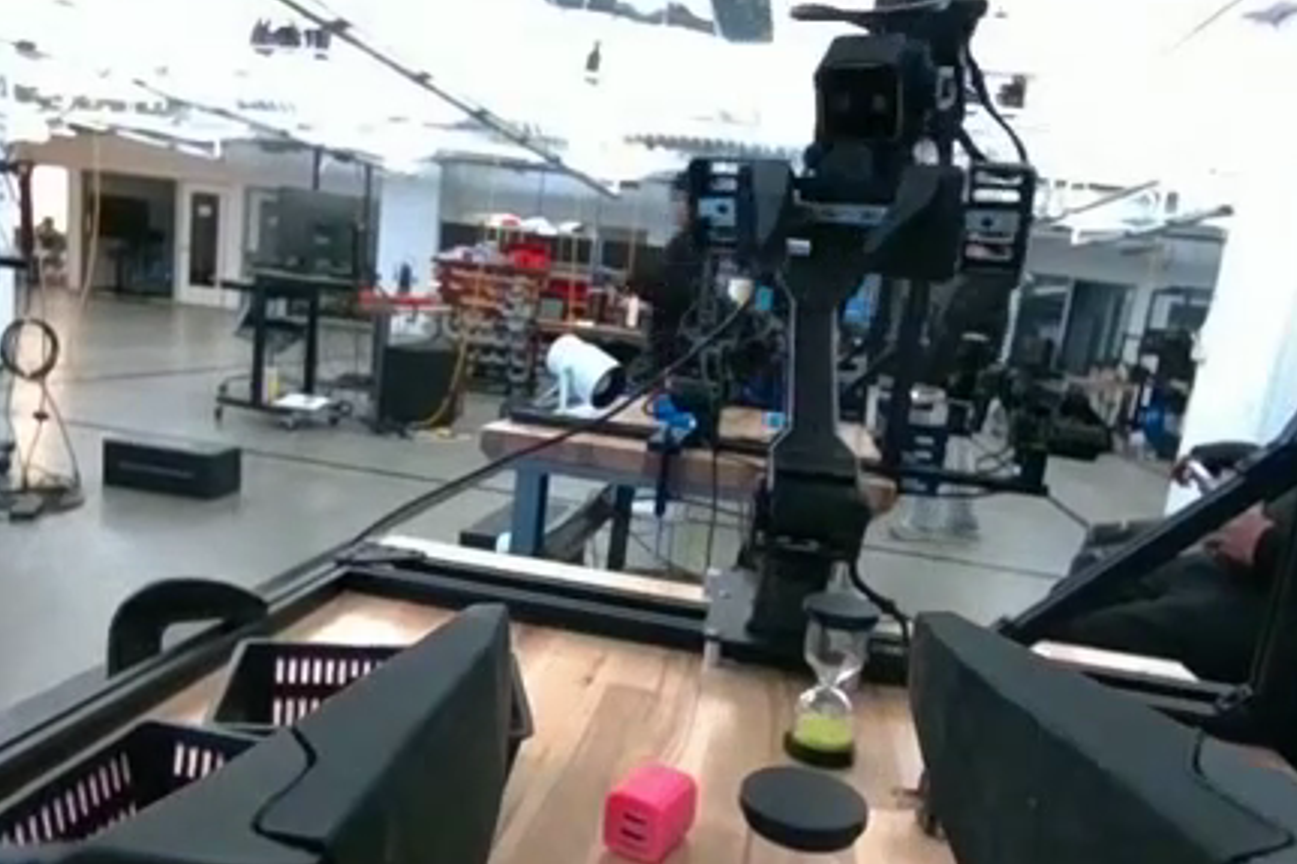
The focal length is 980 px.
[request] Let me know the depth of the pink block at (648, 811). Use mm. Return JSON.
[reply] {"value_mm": 471}
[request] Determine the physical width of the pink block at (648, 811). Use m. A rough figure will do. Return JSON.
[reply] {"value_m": 0.05}
